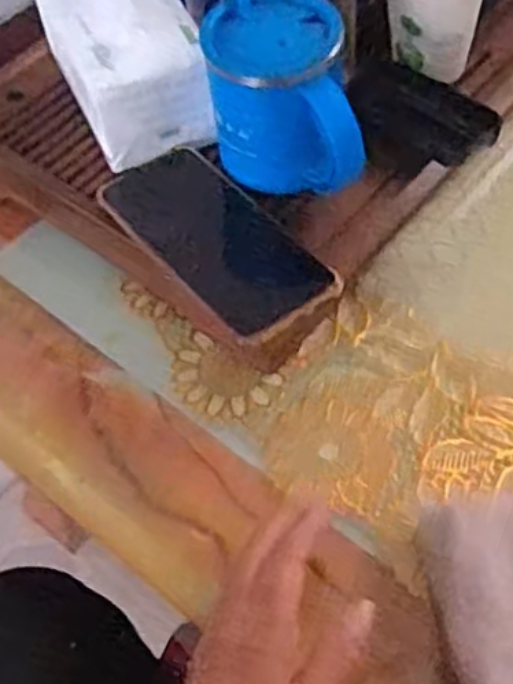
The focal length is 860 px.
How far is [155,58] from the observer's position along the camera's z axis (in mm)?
547

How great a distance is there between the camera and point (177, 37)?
0.557m

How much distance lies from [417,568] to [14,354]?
0.298 metres

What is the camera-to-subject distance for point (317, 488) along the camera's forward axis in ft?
1.686

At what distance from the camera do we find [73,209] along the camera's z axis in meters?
0.621

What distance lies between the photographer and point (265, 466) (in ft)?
1.729

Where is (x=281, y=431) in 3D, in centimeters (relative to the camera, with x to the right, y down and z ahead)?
(1.6, 5.6, 54.0)

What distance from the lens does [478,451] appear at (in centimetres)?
52.2

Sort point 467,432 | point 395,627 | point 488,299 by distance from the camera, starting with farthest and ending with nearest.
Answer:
1. point 488,299
2. point 467,432
3. point 395,627

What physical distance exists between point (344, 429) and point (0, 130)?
0.344 meters

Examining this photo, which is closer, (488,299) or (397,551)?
(397,551)

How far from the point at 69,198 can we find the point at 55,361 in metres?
0.125

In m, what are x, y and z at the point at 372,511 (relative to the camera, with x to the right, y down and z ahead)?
(0.068, 0.100, 0.501)

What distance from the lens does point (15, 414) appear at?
1.830 ft

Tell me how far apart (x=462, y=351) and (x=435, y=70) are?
0.679 ft

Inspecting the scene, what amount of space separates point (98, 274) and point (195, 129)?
12.3 centimetres

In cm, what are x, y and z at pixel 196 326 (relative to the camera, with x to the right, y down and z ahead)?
(-4.1, -1.0, 59.0)

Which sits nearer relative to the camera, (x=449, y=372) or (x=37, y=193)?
(x=449, y=372)

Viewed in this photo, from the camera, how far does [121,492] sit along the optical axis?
20.66 inches

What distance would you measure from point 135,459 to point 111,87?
23.5 centimetres

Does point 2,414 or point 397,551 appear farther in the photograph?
point 2,414

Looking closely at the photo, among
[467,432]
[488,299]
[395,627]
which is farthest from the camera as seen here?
[488,299]

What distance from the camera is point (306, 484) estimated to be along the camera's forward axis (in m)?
0.516
